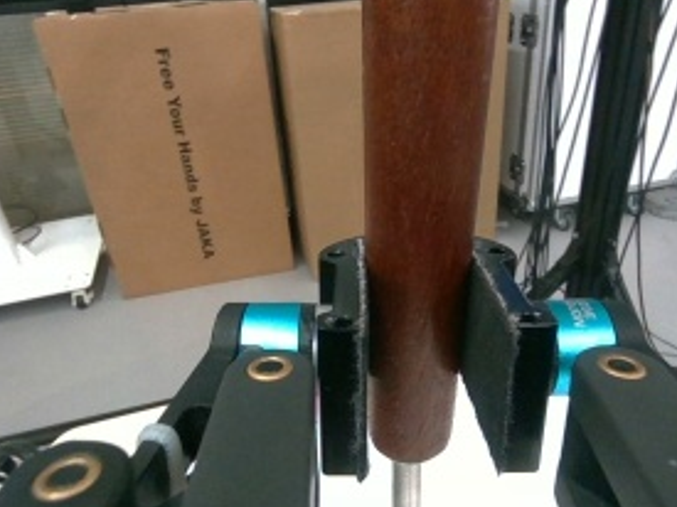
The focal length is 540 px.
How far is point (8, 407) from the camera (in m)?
1.458
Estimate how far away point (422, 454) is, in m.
0.121
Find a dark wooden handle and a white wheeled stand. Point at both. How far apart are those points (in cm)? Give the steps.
Dark wooden handle: pixel (432, 6), depth ≈ 7.2 cm
White wheeled stand: pixel (48, 269), depth ≈ 195.6 cm
Gap across the image ≈ 114.8 cm
Depth gap = 195.6 - 7.2 = 188.4 cm
Distance = √(gap across the image² + depth gap²) = √(114.8² + 188.4²) = 220.6 cm
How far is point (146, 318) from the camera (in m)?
1.779
